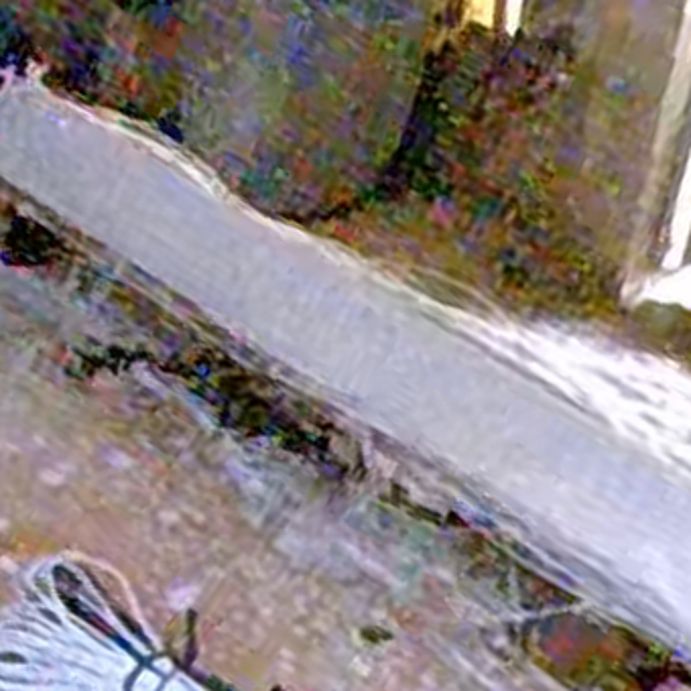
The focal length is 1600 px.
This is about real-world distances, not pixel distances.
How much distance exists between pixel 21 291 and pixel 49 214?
2.01 inches

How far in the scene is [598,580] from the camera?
0.64 metres

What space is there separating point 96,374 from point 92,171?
243 mm

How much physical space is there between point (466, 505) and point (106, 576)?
17.0 centimetres

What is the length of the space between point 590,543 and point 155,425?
0.24m

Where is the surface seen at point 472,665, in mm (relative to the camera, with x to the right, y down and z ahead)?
(53, 134, 667)

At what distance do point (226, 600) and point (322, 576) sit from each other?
0.158 feet

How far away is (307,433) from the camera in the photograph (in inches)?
31.51

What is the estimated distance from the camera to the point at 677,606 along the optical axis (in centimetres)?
63.1

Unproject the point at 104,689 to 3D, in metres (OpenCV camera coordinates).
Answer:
(-0.088, 0.126, 0.577)

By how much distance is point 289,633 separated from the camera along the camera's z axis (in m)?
0.67

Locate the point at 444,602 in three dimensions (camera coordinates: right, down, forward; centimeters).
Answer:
(4.3, 11.2, 69.7)

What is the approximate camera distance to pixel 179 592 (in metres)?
0.69

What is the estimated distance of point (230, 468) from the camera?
78.2 cm

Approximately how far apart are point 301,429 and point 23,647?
25.9cm

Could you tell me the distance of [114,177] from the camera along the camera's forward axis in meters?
1.03

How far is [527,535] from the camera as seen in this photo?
0.66 m

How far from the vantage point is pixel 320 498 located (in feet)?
2.50
